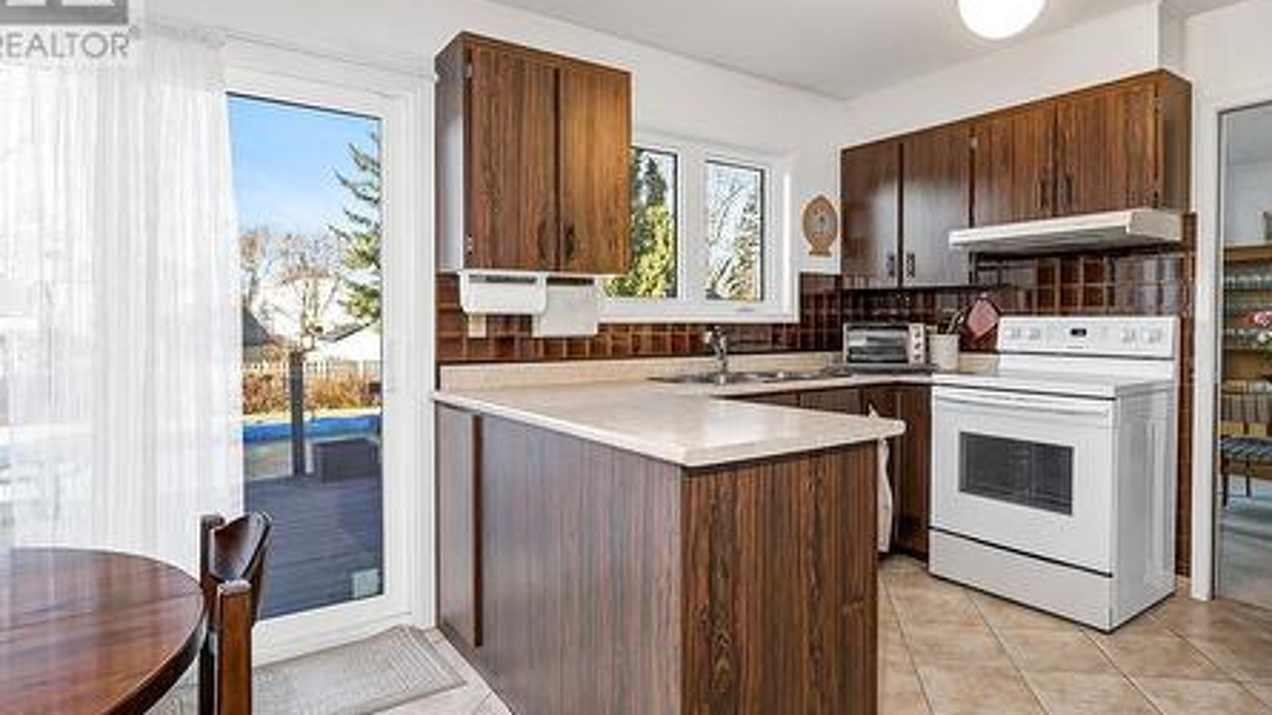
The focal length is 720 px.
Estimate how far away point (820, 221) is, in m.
4.266
